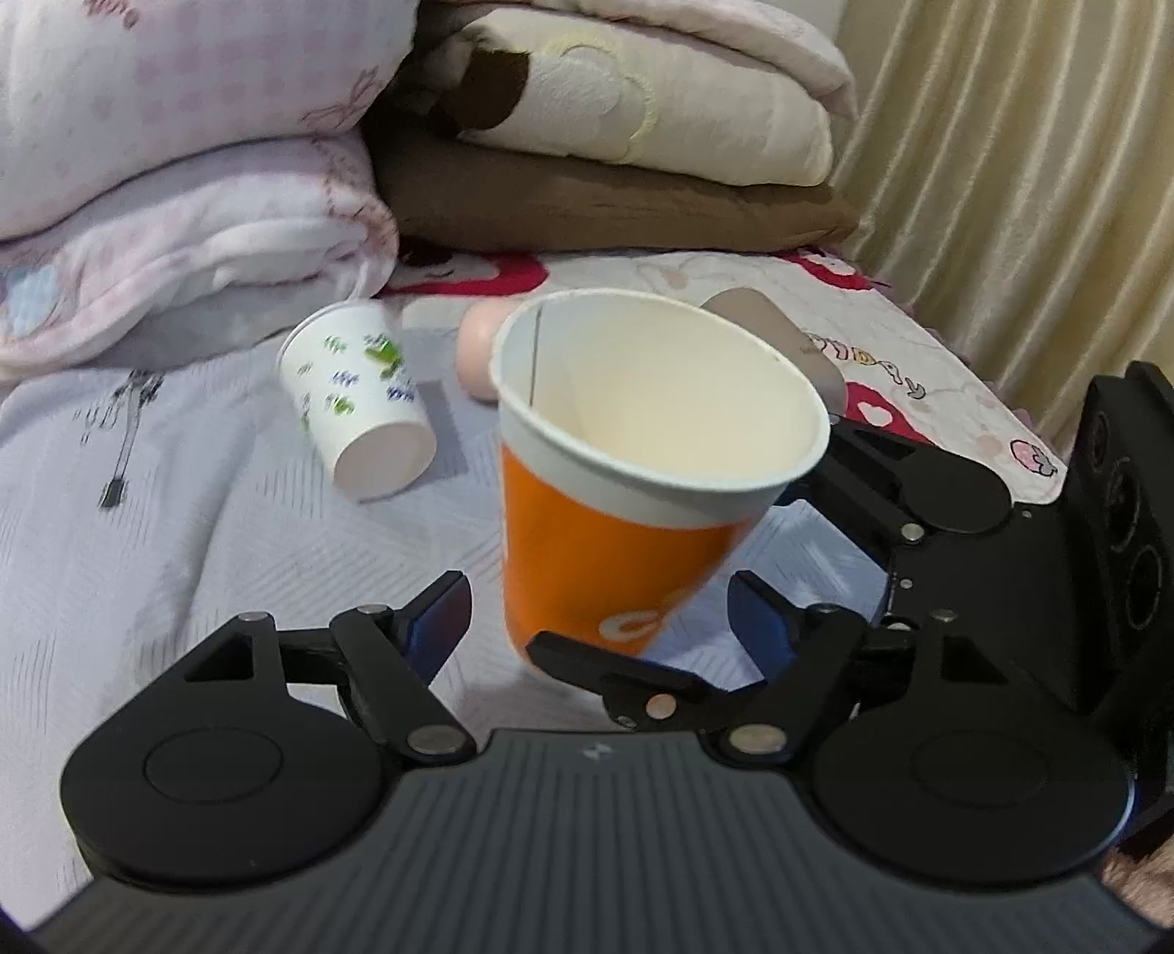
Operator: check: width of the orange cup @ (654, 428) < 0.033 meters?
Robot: No.
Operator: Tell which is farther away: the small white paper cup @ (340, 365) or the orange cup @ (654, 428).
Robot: The small white paper cup.
